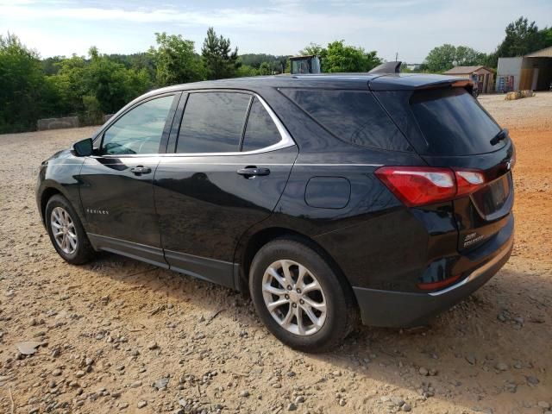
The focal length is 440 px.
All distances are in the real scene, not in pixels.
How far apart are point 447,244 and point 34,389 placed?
2.67m

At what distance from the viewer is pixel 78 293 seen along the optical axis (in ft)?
13.3

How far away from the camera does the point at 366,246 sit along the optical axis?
2.51 meters

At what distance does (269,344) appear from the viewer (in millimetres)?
3133

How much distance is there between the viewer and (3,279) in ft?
14.5

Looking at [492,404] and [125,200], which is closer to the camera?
[492,404]

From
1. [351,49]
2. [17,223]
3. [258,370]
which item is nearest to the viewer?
[258,370]

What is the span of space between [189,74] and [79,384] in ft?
148

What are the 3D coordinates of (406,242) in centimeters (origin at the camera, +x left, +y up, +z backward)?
(-71, -19, -240)

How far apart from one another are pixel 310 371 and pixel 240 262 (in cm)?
87

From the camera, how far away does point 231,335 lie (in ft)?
10.7

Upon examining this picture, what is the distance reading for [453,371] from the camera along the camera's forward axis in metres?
2.72

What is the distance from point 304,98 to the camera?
113 inches

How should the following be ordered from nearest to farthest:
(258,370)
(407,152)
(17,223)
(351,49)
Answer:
1. (407,152)
2. (258,370)
3. (17,223)
4. (351,49)

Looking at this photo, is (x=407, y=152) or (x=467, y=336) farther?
(x=467, y=336)

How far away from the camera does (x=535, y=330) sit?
305cm

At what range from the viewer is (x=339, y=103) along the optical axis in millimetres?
2721

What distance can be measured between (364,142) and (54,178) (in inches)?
132

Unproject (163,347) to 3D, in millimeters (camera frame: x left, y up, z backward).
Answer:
(806, -1004, -3178)

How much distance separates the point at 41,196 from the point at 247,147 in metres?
2.92

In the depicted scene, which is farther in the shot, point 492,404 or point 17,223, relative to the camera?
point 17,223

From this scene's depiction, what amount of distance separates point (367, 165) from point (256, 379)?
4.89ft

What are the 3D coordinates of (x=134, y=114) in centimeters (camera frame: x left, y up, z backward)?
(127, 83, -397)
